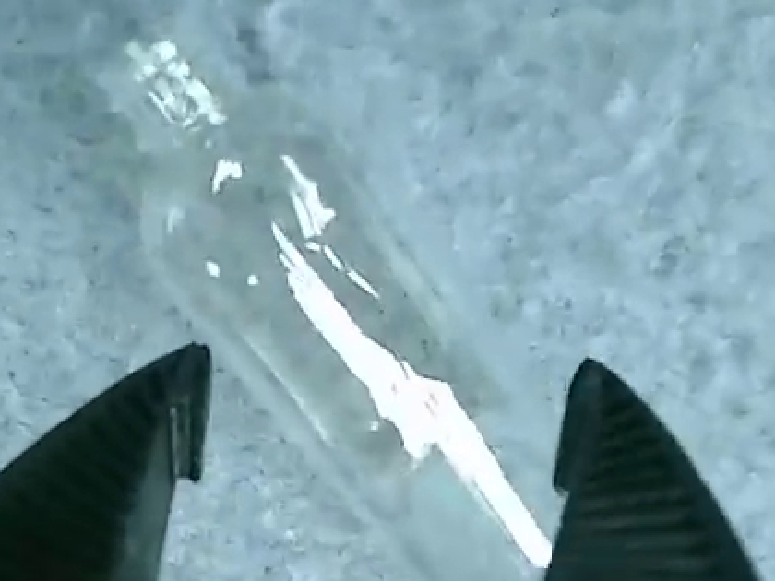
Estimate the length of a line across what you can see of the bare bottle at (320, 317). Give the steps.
Actual size ≈ 4.4 cm
Opposite edges: (239, 378), (406, 254)
Size in pixels = √((406 − 239)² + (378 − 254)²) = 208 px
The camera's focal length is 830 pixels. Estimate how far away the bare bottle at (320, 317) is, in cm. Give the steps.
Depth = focal length × actual size / size in pixels = 830 × 4.4 / 208 = 17.6 cm
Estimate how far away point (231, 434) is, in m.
0.18
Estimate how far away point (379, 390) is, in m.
0.18
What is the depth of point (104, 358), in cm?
16.9
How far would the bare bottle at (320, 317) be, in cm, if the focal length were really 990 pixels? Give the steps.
Depth = focal length × actual size / size in pixels = 990 × 4.4 / 208 = 20.9 cm
